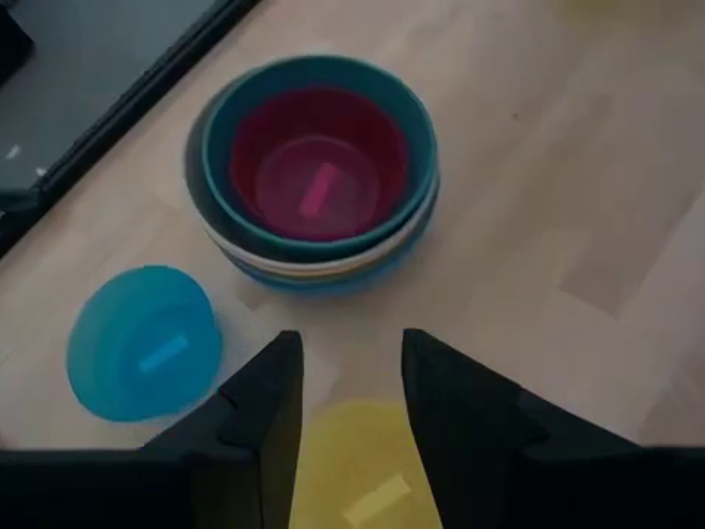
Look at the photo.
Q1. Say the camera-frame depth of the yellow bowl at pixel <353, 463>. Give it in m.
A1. 0.323

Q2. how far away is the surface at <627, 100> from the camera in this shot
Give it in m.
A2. 0.414

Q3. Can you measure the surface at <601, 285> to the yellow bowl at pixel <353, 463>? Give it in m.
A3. 0.216

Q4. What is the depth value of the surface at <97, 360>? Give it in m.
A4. 0.359

